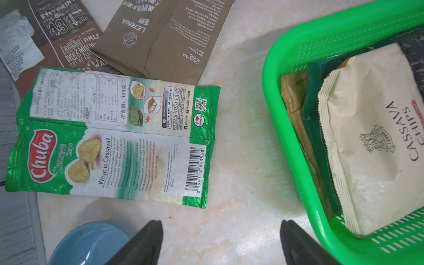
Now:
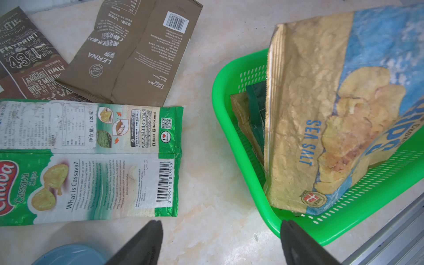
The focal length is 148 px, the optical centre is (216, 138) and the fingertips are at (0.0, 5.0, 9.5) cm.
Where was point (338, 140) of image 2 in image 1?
out of view
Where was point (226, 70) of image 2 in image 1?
[285, 41]
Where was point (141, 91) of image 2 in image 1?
[175, 66]
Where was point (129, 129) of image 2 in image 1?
[161, 108]
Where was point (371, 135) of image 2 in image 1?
out of view
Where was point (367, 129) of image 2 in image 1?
out of view
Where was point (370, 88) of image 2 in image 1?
out of view
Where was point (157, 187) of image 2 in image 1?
[186, 174]
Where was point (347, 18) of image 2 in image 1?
out of view
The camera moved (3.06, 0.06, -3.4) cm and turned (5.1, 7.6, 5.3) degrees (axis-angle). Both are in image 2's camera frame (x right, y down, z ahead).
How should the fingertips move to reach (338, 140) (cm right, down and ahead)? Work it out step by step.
Match in image 1: out of view, so can't triangulate
Depth by eye ≈ 14.8 cm
Right of the camera = (x − centre x) × depth / focal length = (338 − 216) × 14.8 / 148 = 12.2 cm
Down from the camera = (y − centre y) × depth / focal length = (140 − 138) × 14.8 / 148 = 0.2 cm
From the fingertips = (right, down, depth) − fingertips = (12.2, 0.2, 14.8) − (0.0, 5.0, 9.5) = (12.2, -4.8, 5.3) cm
Would the fingertips close on that exact spot? no
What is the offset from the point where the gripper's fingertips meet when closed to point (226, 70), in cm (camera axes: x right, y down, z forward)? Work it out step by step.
Match in image 1: (285, 41)
Lens distortion: small
Corrected for the turn = (285, 41) rotated by (-5.1, -7.6, -5.3) degrees = (252, 58)
Parallax in x = 252 − 226 = 26 px
Pixels from centre = 252 − 216 = 36 px
Depth = (focal length × move right − pixels from centre × move ahead) / parallax = (148 × 3.06 − 36 × (-3.4)) / 26 = (452.88 − (-122.4)) / 26 = 575.28 / 26 = 22.1 cm
Right of the camera ≈ 1.6 cm
Down from the camera ≈ -9.5 cm
From the fingertips = (right, down, depth) − fingertips = (1.6, -9.5, 22.1) − (0.0, 5.0, 9.5) = (1.6, -14.5, 12.6) cm
Would the fingertips close on that exact spot? no
